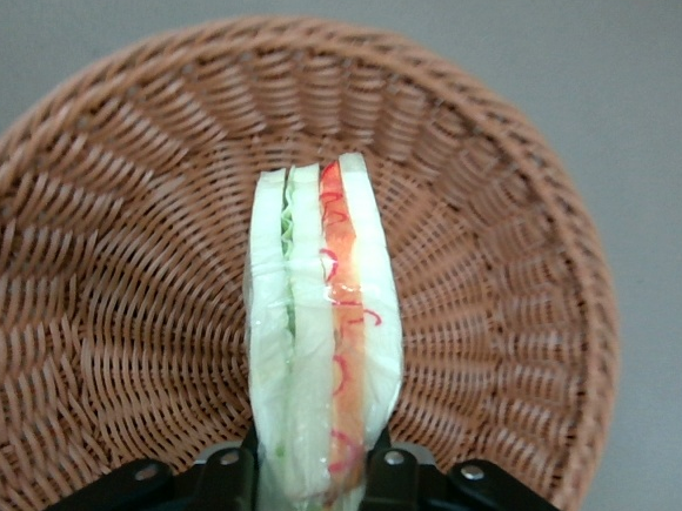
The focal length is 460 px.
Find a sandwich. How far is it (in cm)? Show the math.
Position in the image: (320, 342)
Edge pixels: (248, 357), (403, 350)
Size in the image = √((403 − 248)² + (357 − 350)²) = 155 px
True size ≈ 4.8 cm
Distance from the camera = focal length × true size ÷ size in the image = 460 × 4.8 ÷ 155 = 14.2 cm
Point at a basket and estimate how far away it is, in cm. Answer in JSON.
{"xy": [109, 296], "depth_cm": 22.7}
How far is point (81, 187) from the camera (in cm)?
20.2
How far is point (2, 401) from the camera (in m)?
0.201
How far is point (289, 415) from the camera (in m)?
0.131
